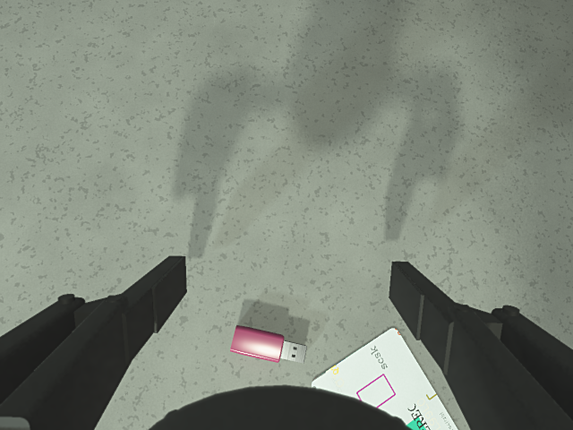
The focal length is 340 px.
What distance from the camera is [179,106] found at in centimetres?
20.4

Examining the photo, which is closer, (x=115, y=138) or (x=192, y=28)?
(x=115, y=138)

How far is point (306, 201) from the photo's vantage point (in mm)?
196

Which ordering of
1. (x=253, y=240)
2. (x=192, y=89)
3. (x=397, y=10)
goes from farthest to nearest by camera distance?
(x=397, y=10)
(x=192, y=89)
(x=253, y=240)

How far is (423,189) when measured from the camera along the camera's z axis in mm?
205

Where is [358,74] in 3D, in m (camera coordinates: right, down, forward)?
(0.047, -0.092, 0.223)

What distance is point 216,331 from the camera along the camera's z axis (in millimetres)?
173

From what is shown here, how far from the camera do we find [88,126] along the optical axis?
0.640 ft

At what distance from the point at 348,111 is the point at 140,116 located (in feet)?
0.42

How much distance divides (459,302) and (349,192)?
3.41 inches

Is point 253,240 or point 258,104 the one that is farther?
point 258,104

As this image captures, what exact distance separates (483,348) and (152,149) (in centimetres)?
18.2

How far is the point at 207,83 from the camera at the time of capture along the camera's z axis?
0.21 meters

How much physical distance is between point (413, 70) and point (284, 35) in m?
0.09

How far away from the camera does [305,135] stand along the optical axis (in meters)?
0.21

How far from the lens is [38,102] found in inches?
7.72

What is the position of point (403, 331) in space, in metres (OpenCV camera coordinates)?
(0.063, 0.063, 0.182)
